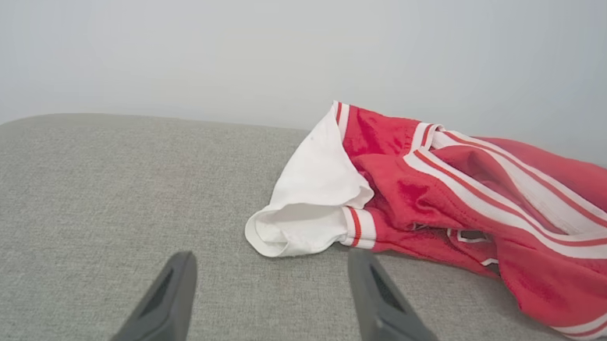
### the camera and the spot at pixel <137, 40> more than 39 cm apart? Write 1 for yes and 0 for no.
1

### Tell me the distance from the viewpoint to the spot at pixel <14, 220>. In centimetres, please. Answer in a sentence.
The distance from the camera to the spot at pixel <14, 220> is 26.0 cm.

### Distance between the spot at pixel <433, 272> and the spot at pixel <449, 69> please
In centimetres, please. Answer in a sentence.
Measured point to point, the spot at pixel <433, 272> and the spot at pixel <449, 69> are 44.3 cm apart.

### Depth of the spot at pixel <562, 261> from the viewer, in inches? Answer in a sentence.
Relative to the camera, the spot at pixel <562, 261> sits at a depth of 8.5 in.

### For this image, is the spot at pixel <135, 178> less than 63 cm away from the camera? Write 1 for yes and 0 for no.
1

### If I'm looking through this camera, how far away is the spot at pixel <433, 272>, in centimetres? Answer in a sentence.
From the lens, the spot at pixel <433, 272> is about 25.5 cm away.

